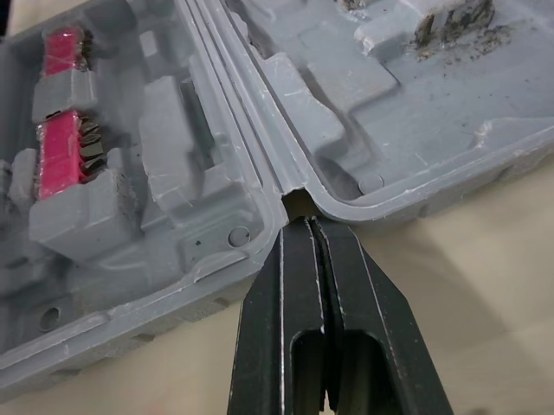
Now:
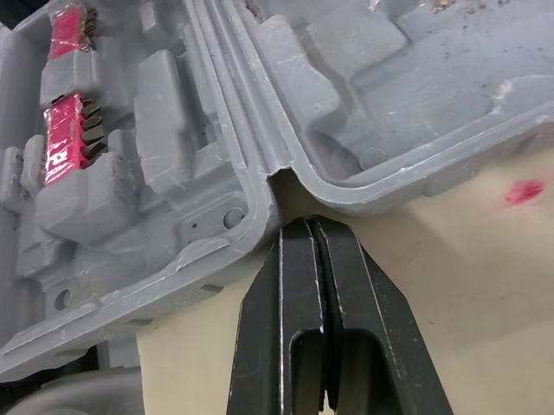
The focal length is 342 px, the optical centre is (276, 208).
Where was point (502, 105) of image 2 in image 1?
[485, 140]
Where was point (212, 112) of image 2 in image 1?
[221, 135]
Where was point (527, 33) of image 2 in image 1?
[495, 85]
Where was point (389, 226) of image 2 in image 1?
[388, 244]
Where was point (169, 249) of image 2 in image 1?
[172, 266]
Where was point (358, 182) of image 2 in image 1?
[367, 202]
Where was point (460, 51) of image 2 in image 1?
[442, 95]
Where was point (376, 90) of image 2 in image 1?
[372, 123]
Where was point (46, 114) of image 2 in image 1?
[39, 128]
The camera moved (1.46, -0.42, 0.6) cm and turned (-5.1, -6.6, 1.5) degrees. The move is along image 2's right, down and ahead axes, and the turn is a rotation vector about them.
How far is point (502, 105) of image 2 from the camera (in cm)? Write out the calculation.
In image 1: (485, 140)
Lens distortion: small
Corrected for the turn = (485, 140) rotated by (5.1, 6.6, -1.5) degrees = (547, 94)
Parallax in x = 547 - 502 = 45 px
Pixels from centre = 547 - 276 = 271 px
Depth = (focal length * move right - pixels from centre * move ahead) / parallax = (342 * 1.46 - 271 * 0.6) / 45 = (499.32 - 162.6) / 45 = 336.72 / 45 = 7.5 cm
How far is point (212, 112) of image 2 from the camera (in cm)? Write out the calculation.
In image 1: (221, 135)
Lens distortion: small
Corrected for the turn = (221, 135) rotated by (5.1, 6.6, -1.5) degrees = (258, 105)
Parallax in x = 258 - 212 = 46 px
Pixels from centre = 258 - 276 = -18 px
Depth = (focal length * move right - pixels from centre * move ahead) / parallax = (342 * 1.46 - (-18) * 0.6) / 46 = (499.32 - (-10.8)) / 46 = 510.12 / 46 = 11.1 cm
